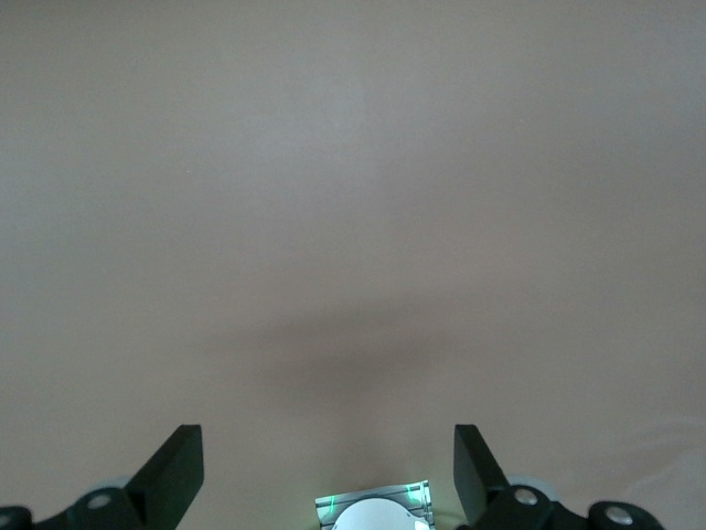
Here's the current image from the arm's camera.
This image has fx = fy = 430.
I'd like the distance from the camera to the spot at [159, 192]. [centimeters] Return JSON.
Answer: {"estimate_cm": 62}
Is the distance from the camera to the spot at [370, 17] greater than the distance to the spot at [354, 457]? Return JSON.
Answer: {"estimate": false}
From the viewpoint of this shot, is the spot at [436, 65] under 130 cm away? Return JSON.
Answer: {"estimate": true}
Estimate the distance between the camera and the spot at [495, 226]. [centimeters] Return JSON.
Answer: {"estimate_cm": 65}
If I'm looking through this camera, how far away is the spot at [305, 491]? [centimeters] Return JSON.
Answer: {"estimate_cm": 72}
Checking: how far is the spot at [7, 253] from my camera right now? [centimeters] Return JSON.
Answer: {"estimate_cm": 63}
